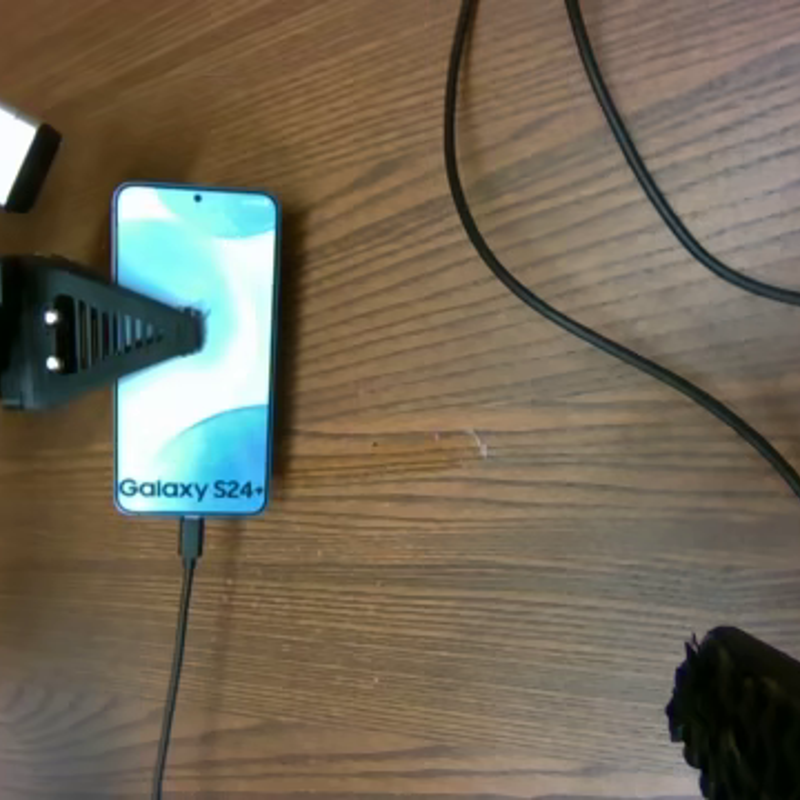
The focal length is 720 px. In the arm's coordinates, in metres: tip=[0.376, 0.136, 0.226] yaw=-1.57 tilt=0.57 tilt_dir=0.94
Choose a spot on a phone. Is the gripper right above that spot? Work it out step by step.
Phone: at (192, 232)
Going straight down, the gripper lands at: (607, 430)
Offset right in the picture ~ -0.181 m
Offset up in the picture ~ 0.086 m
Picture right, in the arm's axes = (cos(yaw), sin(yaw)) = (cos(-1.57), sin(-1.57)) = (0.001, -1.000)
Picture up, in the arm's axes = (-sin(yaw), cos(yaw)) = (1.000, 0.001)
Move = offset right * picture right + offset up * picture up = -0.181 * (0.001, -1.000) + 0.086 * (1.000, 0.001) = (0.086, 0.181) m
New position = tip + move = (0.376, 0.136) + (0.086, 0.181) = (0.462, 0.317) m
Distance to move = sqrt(0.086**2 + 0.181**2) = 0.200 m
Lined up (within 0.02 m)? 0.200 >= 0.02, so no
